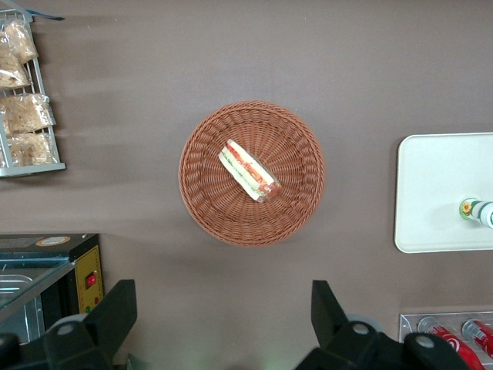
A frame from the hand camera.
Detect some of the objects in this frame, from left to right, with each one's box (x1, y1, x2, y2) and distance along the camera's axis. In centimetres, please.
- gray wire rack: [0, 0, 65, 177]; 56.9 cm
- bagged bread: [0, 93, 55, 136]; 54.6 cm
- black toaster oven: [0, 234, 104, 342]; 48.1 cm
- bagged bread: [3, 19, 39, 64]; 53.0 cm
- bagged bread: [8, 133, 56, 166]; 55.2 cm
- brown wicker basket: [179, 101, 325, 247]; 59.8 cm
- wrapped sandwich: [219, 139, 281, 203]; 54.8 cm
- white tray: [394, 133, 493, 253]; 62.9 cm
- red soda can: [418, 317, 485, 370]; 68.0 cm

